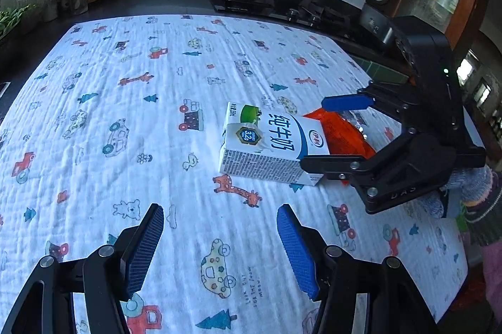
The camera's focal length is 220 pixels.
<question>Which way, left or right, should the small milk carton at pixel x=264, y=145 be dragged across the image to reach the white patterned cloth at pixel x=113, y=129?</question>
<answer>Left</answer>
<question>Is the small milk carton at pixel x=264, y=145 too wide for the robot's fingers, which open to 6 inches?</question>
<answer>Nope</answer>
